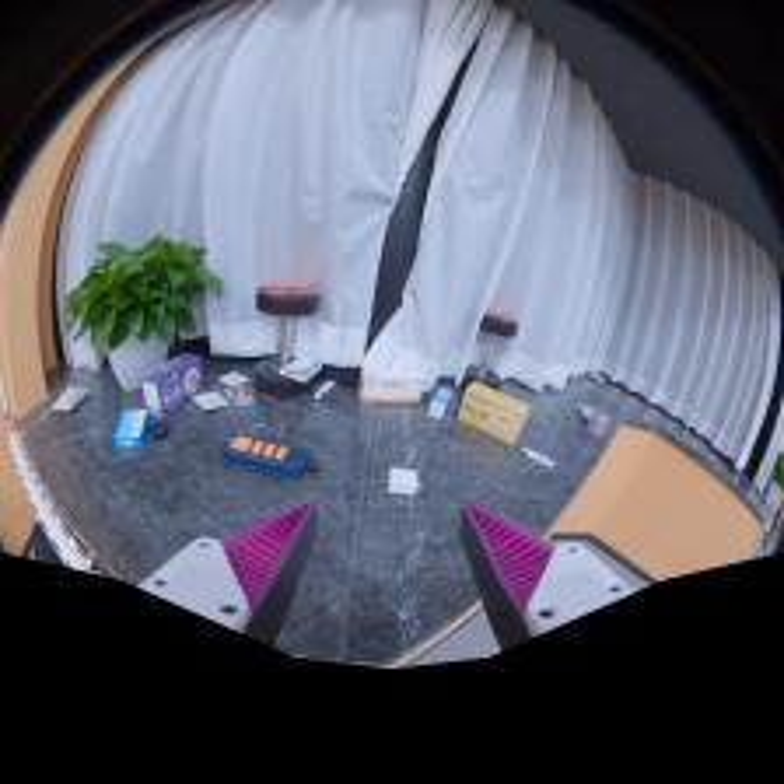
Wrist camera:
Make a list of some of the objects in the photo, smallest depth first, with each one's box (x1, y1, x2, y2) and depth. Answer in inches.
1. blue orange power strip: [220, 434, 308, 480]; 19.7 in
2. purple box: [144, 354, 203, 420]; 22.3 in
3. red black stool: [256, 287, 318, 399]; 25.9 in
4. white card: [192, 392, 228, 410]; 26.2 in
5. yellow box: [458, 382, 528, 444]; 30.5 in
6. white curtain: [368, 7, 634, 388]; 31.5 in
7. white orange box: [360, 368, 427, 406]; 32.1 in
8. red black stool: [462, 312, 518, 388]; 36.1 in

